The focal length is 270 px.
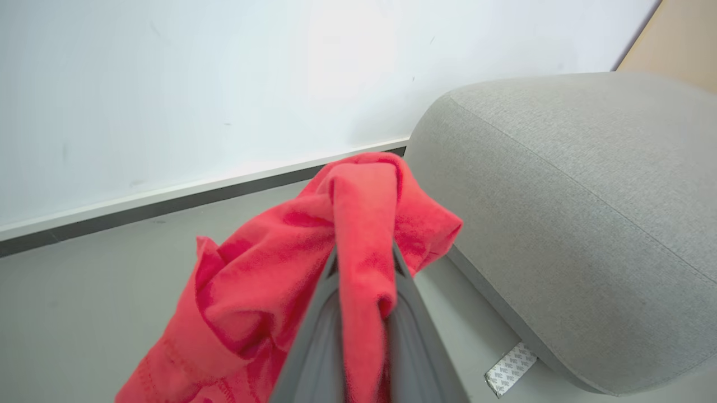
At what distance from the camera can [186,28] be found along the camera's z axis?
17.12 inches

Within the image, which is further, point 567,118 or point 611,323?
point 567,118

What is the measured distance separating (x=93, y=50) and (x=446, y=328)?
2.512ft

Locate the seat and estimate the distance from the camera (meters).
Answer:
(572, 196), 0.364 meters

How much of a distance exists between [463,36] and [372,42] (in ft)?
0.95

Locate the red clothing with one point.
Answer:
(359, 223)

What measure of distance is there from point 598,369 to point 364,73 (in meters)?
0.71

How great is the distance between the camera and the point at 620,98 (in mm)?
500

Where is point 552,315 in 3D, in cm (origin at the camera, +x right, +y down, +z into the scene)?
(29.3, 15.7, 41.1)

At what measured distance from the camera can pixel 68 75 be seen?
0.39 m

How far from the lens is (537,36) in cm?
86.7

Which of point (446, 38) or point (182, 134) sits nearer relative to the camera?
point (182, 134)

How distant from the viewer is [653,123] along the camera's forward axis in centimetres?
43.6

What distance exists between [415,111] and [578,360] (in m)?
0.70

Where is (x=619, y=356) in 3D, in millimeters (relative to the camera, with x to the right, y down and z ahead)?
(348, 194, 350)

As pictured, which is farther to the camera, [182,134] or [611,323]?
[182,134]

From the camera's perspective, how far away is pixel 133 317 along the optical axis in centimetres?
46.9

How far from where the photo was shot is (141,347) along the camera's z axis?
0.44 m

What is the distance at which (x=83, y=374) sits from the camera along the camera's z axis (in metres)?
0.40
